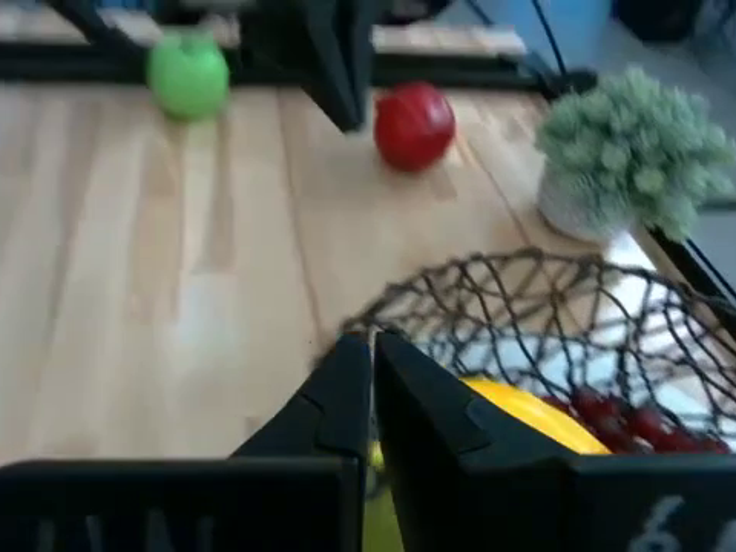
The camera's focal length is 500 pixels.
How far from the camera would you say the point at 236,71 is?
Answer: about 56.7 cm
Camera-wise, the point at 23,345 or the point at 63,244, which is closer?
Answer: the point at 23,345
Is it the point at 123,74 or the point at 690,448 that's farther from the camera?
Answer: the point at 123,74
Of the point at 57,239 and the point at 348,60, which has the smaller depth?
Answer: the point at 348,60
The point at 57,239 is how far from the point at 236,71?
Answer: about 29.5 cm
